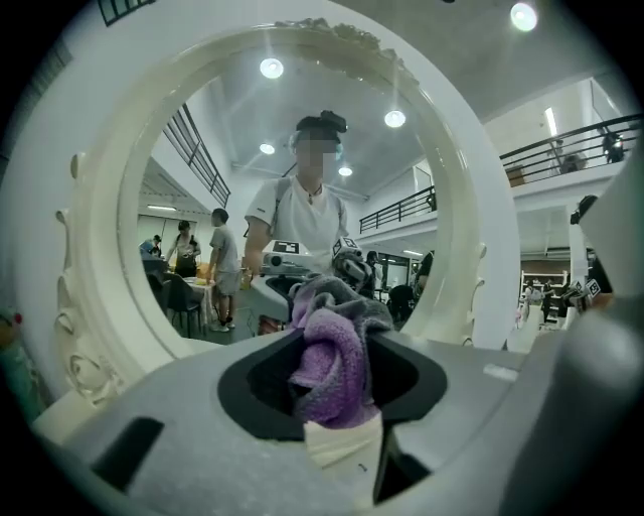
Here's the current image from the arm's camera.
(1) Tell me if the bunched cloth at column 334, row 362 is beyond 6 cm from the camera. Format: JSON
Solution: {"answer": true}
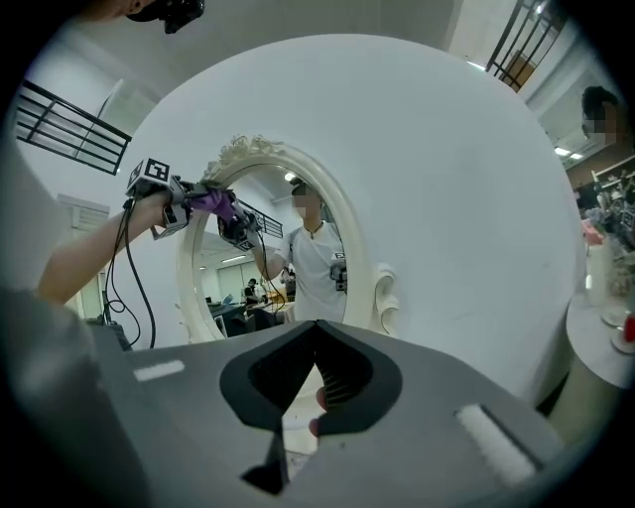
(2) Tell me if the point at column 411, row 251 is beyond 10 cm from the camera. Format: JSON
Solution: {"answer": true}
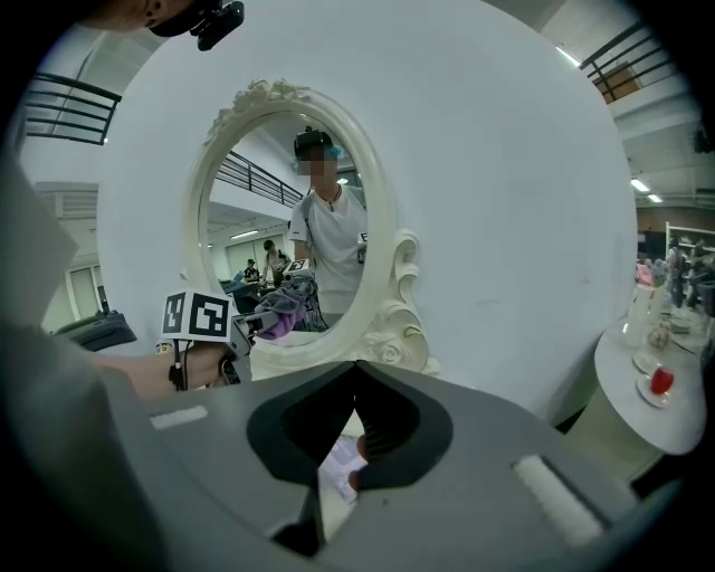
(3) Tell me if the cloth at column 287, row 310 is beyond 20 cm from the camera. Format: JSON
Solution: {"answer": true}
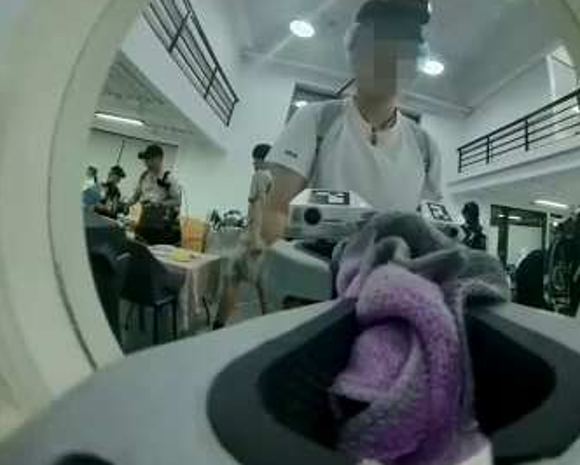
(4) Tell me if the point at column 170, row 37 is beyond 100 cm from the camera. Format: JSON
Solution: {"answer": true}
